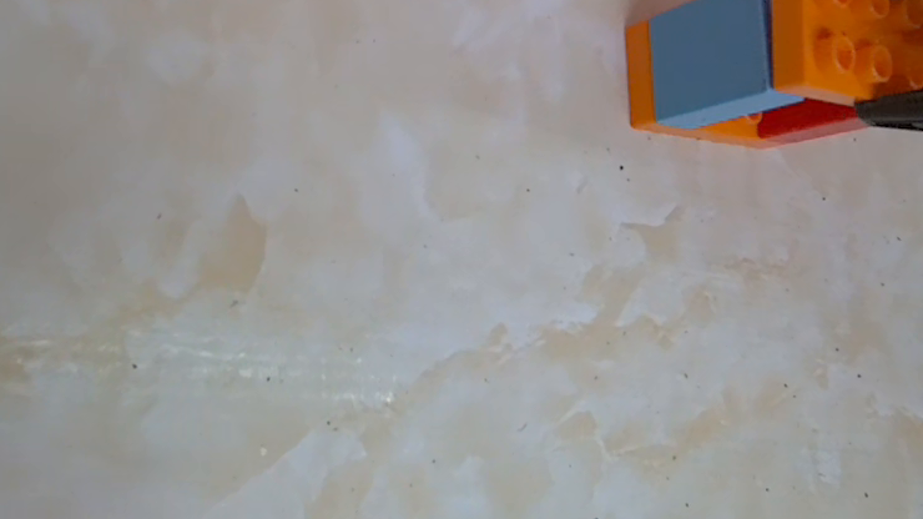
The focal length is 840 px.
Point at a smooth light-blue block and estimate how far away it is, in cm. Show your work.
Pixel: (706, 50)
Edges: (654, 72), (769, 41)
Apparent span = √((769 − 654)² + (72 − 41)²) = 119 px
Real span ≈ 3.4 cm
Depth = focal length × real span ÷ apparent span = 840 × 3.4 ÷ 119 = 24.0 cm
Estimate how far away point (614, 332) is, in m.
0.245
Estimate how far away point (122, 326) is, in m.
0.180
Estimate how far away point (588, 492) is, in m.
0.230
